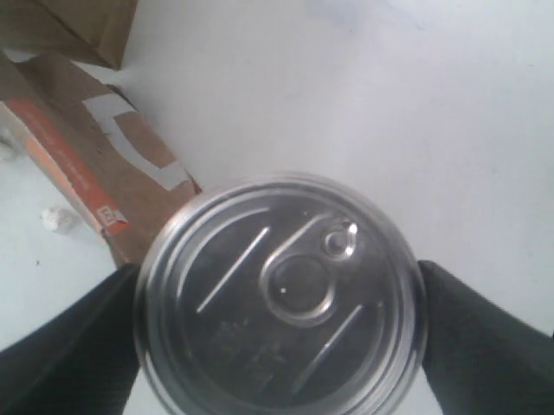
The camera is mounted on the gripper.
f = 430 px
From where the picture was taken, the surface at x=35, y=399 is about 6.0 cm away.
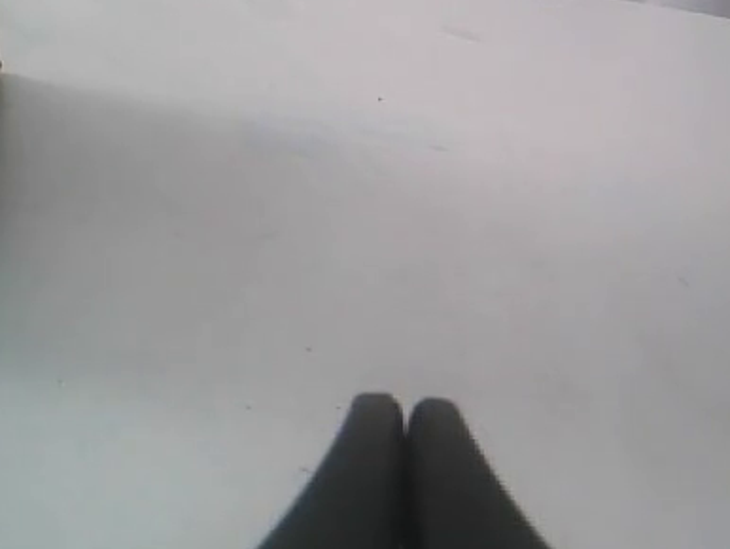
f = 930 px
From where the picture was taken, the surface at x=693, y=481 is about 33.3 cm away.
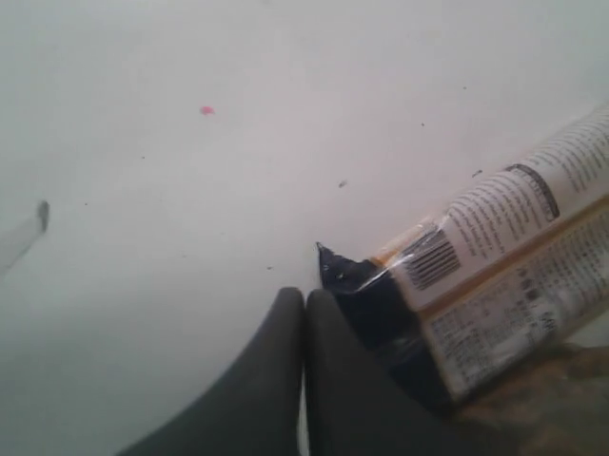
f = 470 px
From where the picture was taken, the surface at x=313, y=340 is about 9.4 cm away.
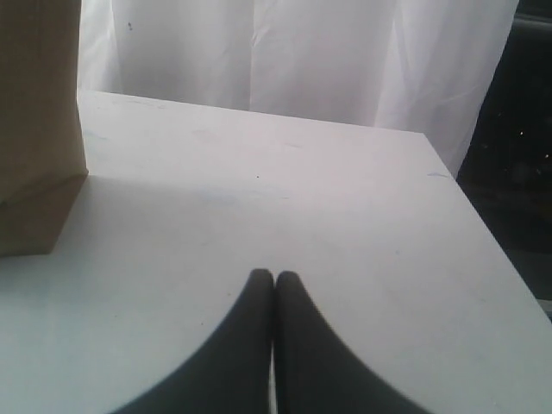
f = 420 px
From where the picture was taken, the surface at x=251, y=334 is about 8.3 cm away.
